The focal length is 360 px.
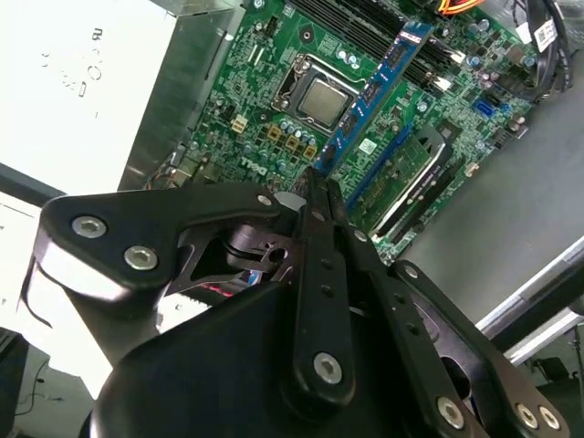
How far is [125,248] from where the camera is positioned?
7.5cm

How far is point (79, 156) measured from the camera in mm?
189

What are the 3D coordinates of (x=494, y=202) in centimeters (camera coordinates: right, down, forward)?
(16.7, -1.1, 29.5)

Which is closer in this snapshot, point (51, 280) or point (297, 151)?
point (51, 280)

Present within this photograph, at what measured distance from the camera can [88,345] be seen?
70 mm

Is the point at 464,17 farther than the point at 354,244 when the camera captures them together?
Yes

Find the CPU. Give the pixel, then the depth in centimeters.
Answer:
(324, 96), 30.1 centimeters

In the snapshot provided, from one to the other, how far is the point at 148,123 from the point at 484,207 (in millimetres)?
267

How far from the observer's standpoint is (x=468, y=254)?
11.37 inches

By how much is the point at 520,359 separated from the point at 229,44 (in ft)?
1.733

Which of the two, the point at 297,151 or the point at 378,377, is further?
the point at 297,151

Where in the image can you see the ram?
(379, 82)

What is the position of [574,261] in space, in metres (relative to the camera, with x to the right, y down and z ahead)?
(0.158, 0.025, 0.199)

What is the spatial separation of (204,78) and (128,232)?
0.848 ft

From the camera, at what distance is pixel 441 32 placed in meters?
0.273

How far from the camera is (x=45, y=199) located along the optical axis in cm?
20.0

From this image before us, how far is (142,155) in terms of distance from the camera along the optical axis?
219mm

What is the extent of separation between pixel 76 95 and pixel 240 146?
0.171 meters

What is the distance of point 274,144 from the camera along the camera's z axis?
0.331 metres
